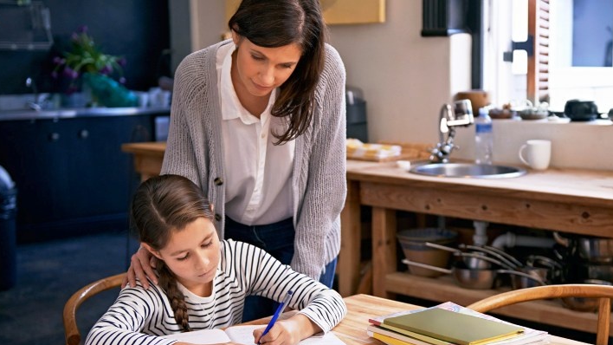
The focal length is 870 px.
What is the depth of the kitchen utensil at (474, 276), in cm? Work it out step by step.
Edge pixels: (451, 275), (495, 280)
Actual size ≈ 15.4 cm
Size in the image = sqrt((495 - 451)^2 + (280 - 275)^2) = 44 px
Depth = focal length * actual size / size in the image = 870 * 15.4 / 44 = 304.5 cm
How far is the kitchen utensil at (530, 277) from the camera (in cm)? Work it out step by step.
Edge pixels: (510, 279), (547, 273)
Actual size ≈ 12.7 cm
Size in the image = sqrt((547 - 510)^2 + (279 - 273)^2) = 37 px
Depth = focal length * actual size / size in the image = 870 * 12.7 / 37 = 298.6 cm
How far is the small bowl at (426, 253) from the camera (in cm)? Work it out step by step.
Edge pixels: (396, 236), (457, 236)
Actual size ≈ 22.8 cm
Size in the image = 457 - 396 = 61 px
Depth = focal length * actual size / size in the image = 870 * 22.8 / 61 = 325.2 cm
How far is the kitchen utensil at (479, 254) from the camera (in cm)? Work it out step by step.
Edge pixels: (424, 242), (523, 266)
Actual size ≈ 36.0 cm
Size in the image = sqrt((523 - 424)^2 + (266 - 242)^2) = 102 px
Depth = focal length * actual size / size in the image = 870 * 36.0 / 102 = 307.1 cm
